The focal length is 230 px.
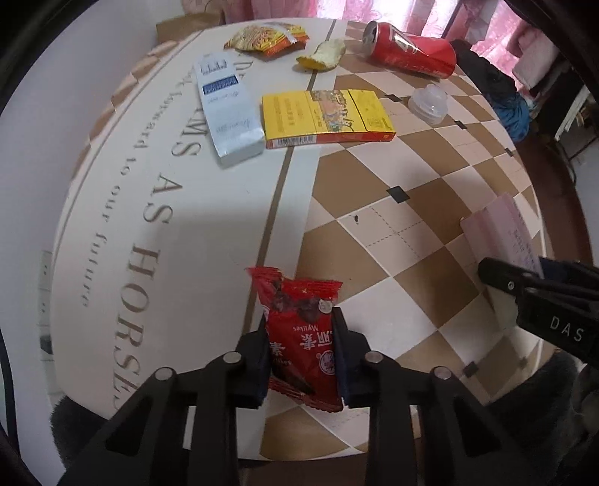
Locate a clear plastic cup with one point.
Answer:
[429, 102]

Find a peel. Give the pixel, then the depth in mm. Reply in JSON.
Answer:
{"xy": [323, 56], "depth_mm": 172}

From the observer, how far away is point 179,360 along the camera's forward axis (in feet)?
0.410

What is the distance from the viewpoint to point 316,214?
0.148 meters

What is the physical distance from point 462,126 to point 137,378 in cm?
38.2

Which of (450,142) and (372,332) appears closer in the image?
(372,332)

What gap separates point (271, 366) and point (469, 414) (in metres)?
0.080

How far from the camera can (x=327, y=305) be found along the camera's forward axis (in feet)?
0.327

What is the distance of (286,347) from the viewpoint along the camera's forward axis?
9.1cm

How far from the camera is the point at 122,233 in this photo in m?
0.143

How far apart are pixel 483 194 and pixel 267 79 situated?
0.778ft

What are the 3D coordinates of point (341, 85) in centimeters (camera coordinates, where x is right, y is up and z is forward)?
(4.0, 16.7, 18.2)

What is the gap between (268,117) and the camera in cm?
15.2

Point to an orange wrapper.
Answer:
[268, 36]

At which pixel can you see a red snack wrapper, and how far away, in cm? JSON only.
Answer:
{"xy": [299, 318], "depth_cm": 9.6}

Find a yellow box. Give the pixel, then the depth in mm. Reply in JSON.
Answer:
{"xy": [325, 113], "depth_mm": 154}

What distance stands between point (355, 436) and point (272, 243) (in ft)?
0.464

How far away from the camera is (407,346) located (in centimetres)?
12.9

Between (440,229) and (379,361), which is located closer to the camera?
(379,361)

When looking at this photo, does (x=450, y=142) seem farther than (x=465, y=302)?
Yes

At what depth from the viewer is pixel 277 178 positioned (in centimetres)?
15.4

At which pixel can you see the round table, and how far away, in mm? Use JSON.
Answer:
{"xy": [187, 224], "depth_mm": 145}

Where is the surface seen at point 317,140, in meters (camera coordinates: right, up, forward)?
(0.011, 0.085, 0.157)
